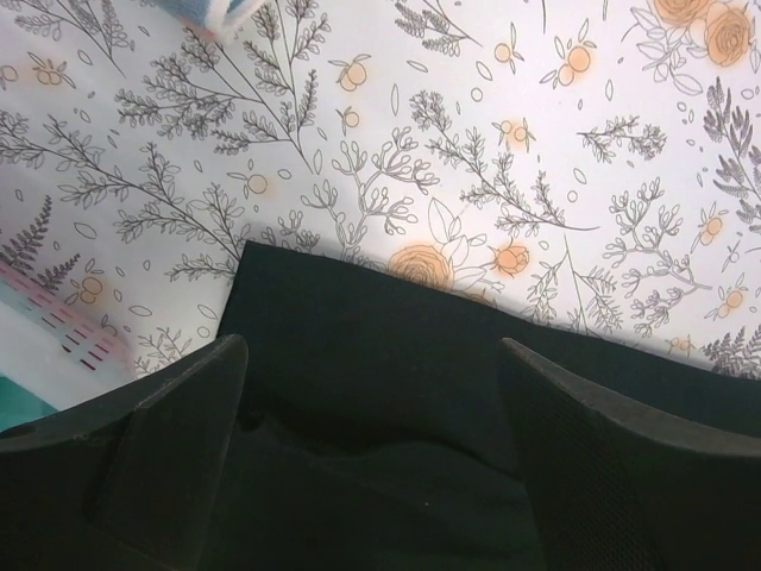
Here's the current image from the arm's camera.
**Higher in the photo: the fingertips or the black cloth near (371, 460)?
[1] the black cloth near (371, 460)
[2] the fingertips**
2

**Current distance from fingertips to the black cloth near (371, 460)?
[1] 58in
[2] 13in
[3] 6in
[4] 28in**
3

